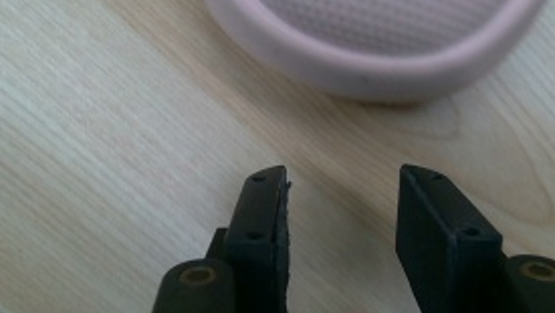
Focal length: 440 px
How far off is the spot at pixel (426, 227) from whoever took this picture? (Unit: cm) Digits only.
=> 7.6
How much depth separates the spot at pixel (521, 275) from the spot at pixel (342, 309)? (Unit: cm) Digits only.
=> 5.7
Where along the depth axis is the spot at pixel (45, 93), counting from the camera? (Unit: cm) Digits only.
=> 11.8
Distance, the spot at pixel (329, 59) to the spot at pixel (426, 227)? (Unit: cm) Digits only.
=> 4.4
